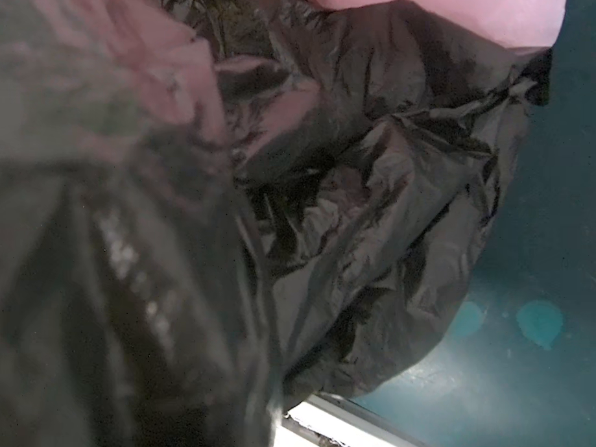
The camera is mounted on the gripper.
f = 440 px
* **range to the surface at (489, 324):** 0.229 m
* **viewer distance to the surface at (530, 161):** 0.220 m
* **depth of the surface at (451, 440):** 0.236 m
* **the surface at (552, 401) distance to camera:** 0.228 m
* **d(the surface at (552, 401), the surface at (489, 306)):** 0.042 m
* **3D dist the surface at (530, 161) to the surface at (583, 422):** 0.104 m
